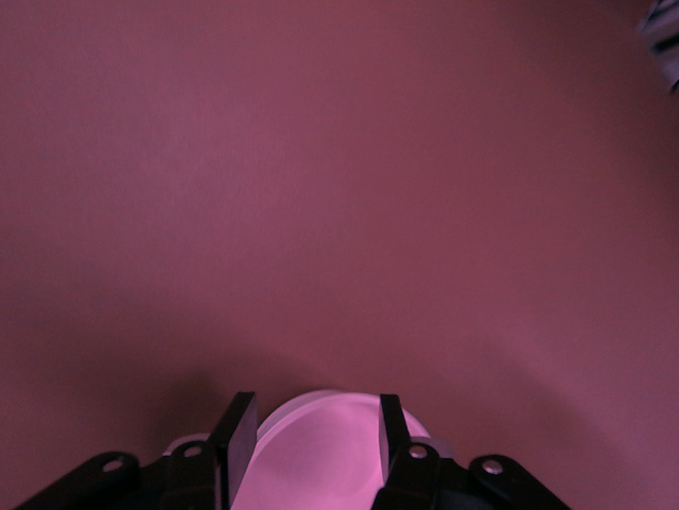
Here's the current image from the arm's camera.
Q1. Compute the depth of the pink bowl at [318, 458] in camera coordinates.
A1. 9.9 inches.

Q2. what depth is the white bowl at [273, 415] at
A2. 9.4 inches.

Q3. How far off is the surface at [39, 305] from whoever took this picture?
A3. 8.4 inches.

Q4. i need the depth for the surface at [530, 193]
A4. 12.2 inches.

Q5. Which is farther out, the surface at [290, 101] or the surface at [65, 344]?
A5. The surface at [290, 101].

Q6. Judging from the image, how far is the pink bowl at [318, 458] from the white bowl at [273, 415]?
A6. 1.6 inches.

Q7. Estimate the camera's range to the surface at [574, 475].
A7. 12.8 inches.

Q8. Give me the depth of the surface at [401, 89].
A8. 10.8 inches.

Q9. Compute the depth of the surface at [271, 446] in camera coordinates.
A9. 9.2 inches.

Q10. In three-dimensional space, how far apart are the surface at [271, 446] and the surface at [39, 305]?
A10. 5.7 inches.

